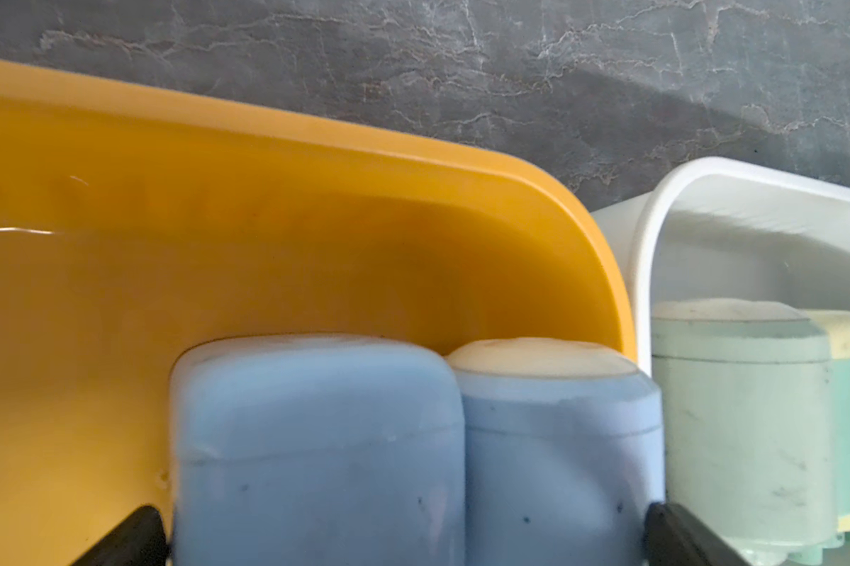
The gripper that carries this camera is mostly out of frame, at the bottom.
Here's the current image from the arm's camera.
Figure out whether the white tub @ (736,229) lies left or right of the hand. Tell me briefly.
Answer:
Confirmed: right.
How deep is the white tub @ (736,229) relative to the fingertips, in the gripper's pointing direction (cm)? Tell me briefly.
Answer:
16.7 cm along the approach axis.
